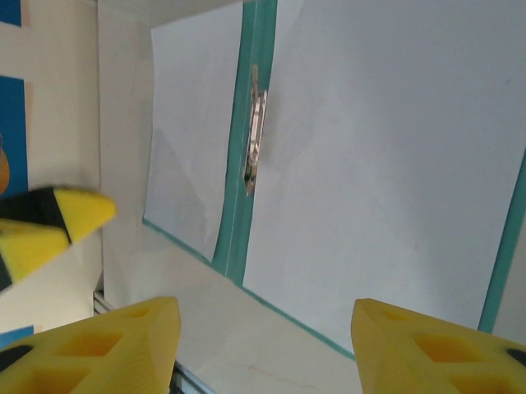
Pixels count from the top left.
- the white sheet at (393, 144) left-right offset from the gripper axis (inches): right 3.6
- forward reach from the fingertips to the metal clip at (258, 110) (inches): 9.5
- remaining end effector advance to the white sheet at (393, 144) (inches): 6.2
